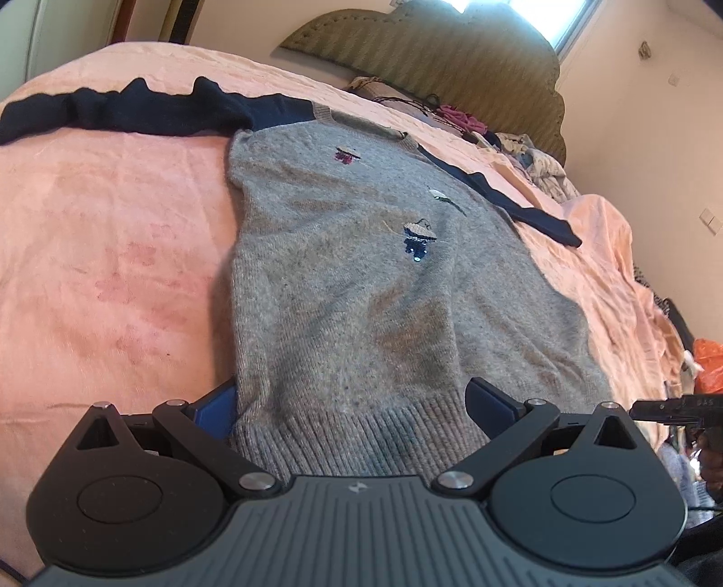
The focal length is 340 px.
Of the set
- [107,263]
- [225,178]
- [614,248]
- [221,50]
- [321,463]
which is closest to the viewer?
[321,463]

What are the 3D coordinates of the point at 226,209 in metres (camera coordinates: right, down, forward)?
(-0.090, -0.063, 0.214)

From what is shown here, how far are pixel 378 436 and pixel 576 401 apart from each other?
19.9cm

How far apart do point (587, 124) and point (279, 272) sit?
251.0 centimetres

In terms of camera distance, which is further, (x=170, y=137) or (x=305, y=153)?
(x=305, y=153)

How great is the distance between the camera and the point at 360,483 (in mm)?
59

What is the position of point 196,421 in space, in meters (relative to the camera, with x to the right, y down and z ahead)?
(-0.049, 0.037, 0.090)

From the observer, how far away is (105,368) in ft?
0.364

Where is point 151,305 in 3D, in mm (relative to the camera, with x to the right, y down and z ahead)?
(-100, 3, 141)

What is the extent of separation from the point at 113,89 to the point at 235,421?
41.7 cm

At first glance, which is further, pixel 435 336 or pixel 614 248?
pixel 614 248

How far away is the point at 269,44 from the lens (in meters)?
1.105

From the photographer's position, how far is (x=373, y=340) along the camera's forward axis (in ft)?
0.626

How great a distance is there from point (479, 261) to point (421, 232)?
7.3 centimetres

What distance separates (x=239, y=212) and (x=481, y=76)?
1786mm

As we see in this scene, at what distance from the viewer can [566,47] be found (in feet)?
4.291

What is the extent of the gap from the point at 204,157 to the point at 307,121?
21.0 cm

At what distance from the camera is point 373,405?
0.159 meters

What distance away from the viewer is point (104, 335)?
119 millimetres

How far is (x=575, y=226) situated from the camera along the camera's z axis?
2.569 feet

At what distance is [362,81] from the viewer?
1246 mm

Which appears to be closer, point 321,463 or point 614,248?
point 321,463

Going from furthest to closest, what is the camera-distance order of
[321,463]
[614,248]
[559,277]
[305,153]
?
[614,248]
[559,277]
[305,153]
[321,463]
